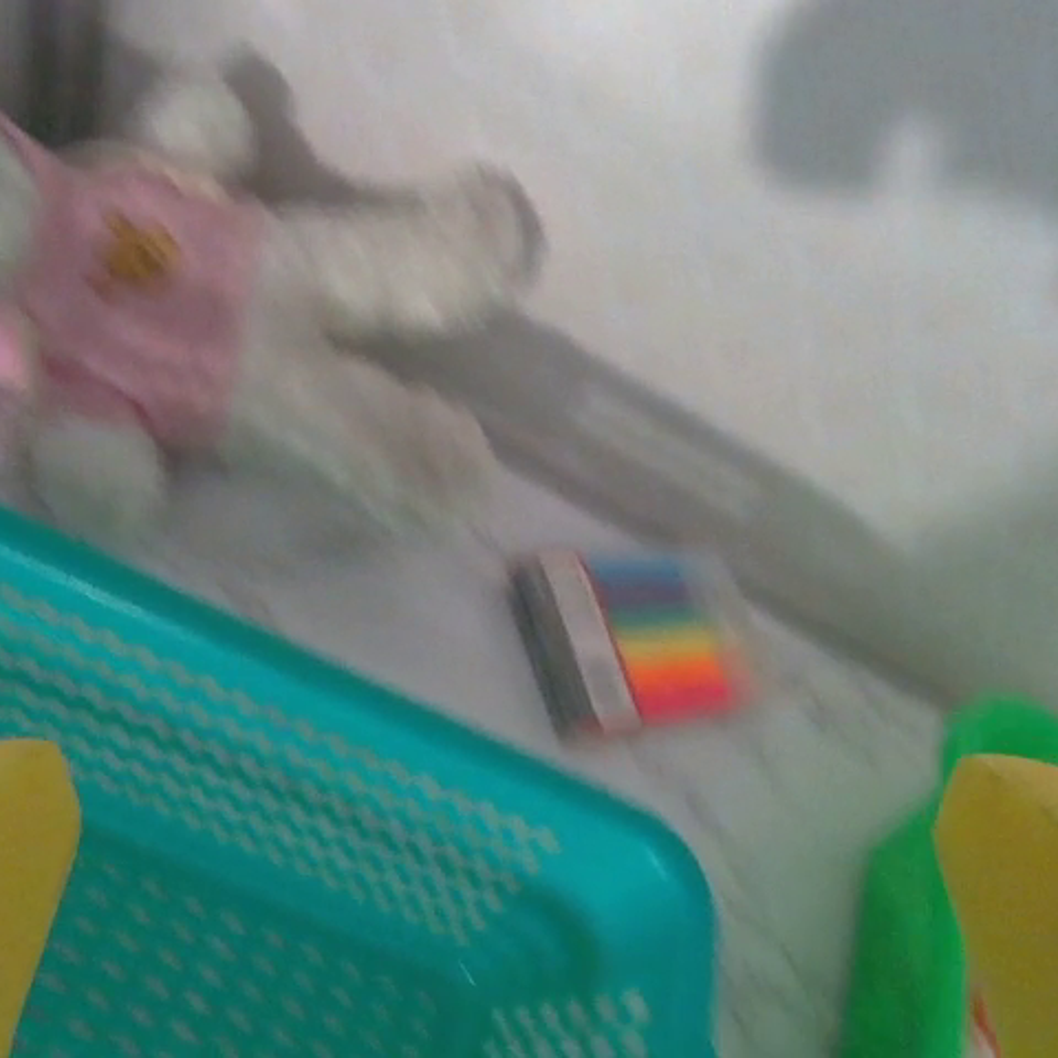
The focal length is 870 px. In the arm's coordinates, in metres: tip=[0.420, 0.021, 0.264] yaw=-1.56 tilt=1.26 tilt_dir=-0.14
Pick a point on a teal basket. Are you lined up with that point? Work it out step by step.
Teal basket: pixel (322, 871)
Going straight down, the gripper lands: below the image
Offset right in the image: about 0.030 m
Offset up in the image: about 0.064 m
Image right, in the arm's axes = (cos(yaw), sin(yaw)) = (cos(-1.56), sin(-1.56)) = (0.011, -1.000)
Image up, in the arm's axes = (-sin(yaw), cos(yaw)) = (1.000, 0.011)
Move = offset right * image right + offset up * image up = 0.030 * (0.011, -1.000) + 0.064 * (1.000, 0.011) = (0.064, -0.029) m
New position = tip + move = (0.420, 0.021) + (0.064, -0.029) = (0.484, -0.008) m
Distance to move = sqrt(0.064^2 + (-0.029)^2) = 0.070 m
Lined up (within 0.02 m)? 0.070 >= 0.02, so no
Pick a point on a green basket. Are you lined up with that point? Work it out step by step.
Green basket: pixel (907, 1003)
Going straight down, the gripper lands: below the image
Offset right in the image: about 0.253 m
Offset up in the image: about 0.036 m
Image right, in the arm's axes = (cos(yaw), sin(yaw)) = (cos(-1.56), sin(-1.56)) = (0.011, -1.000)
Image up, in the arm's axes = (-sin(yaw), cos(yaw)) = (1.000, 0.011)
Move = offset right * image right + offset up * image up = 0.253 * (0.011, -1.000) + 0.036 * (1.000, 0.011) = (0.039, -0.253) m
New position = tip + move = (0.420, 0.021) + (0.039, -0.253) = (0.459, -0.232) m
Distance to move = sqrt(0.039^2 + (-0.253)^2) = 0.256 m
Lined up (within 0.02 m)? 0.256 >= 0.02, so no
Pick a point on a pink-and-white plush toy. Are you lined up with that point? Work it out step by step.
Pink-and-white plush toy: pixel (162, 314)
Going straight down, the gripper lands: below the image
Offset right in the image: about -0.083 m
Offset up in the image: about 0.260 m
Image right, in the arm's axes = (cos(yaw), sin(yaw)) = (cos(-1.56), sin(-1.56)) = (0.011, -1.000)
Image up, in the arm's axes = (-sin(yaw), cos(yaw)) = (1.000, 0.011)
Move = offset right * image right + offset up * image up = -0.083 * (0.011, -1.000) + 0.260 * (1.000, 0.011) = (0.259, 0.086) m
New position = tip + move = (0.420, 0.021) + (0.259, 0.086) = (0.679, 0.107) m
Distance to move = sqrt(0.259^2 + 0.086^2) = 0.273 m
Lined up (within 0.02 m)? 0.273 >= 0.02, so no
